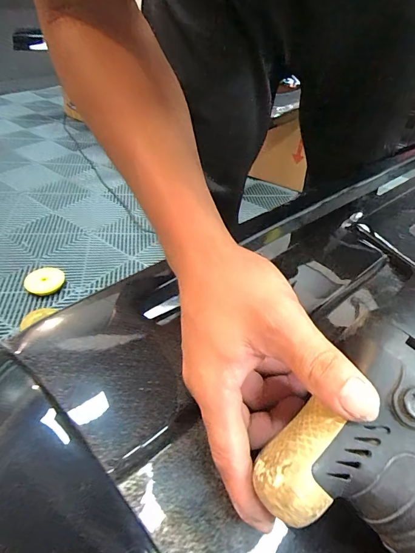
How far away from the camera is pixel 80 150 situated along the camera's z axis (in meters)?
1.522

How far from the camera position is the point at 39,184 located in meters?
1.322

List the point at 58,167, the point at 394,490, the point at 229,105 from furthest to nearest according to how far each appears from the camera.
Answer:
the point at 58,167, the point at 229,105, the point at 394,490

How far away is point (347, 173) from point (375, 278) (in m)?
0.250

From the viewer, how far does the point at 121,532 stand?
0.238 meters

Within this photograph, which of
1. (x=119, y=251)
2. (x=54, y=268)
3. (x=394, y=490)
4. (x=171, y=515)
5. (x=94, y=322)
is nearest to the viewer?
(x=394, y=490)

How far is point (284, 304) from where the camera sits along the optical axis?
17.7 centimetres

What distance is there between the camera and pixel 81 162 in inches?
57.80

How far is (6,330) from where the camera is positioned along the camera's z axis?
84.7 centimetres

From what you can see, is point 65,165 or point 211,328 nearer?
point 211,328

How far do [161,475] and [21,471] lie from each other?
0.304 ft

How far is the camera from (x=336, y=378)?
0.544ft

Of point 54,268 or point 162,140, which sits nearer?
point 162,140

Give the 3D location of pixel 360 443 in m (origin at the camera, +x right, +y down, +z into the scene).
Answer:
(0.073, 0.080, 0.168)

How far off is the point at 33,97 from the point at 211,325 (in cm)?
222.4

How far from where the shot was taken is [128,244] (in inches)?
44.15

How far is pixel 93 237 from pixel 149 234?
0.177 meters

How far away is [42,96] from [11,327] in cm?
162.1

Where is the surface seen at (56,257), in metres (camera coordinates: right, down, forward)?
(-0.443, -0.056, 1.033)

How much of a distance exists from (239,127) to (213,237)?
0.277m

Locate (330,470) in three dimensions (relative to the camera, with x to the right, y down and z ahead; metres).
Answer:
(0.057, 0.090, 0.163)

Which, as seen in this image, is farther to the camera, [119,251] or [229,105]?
[119,251]

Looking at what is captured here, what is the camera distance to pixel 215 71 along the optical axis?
15.74 inches
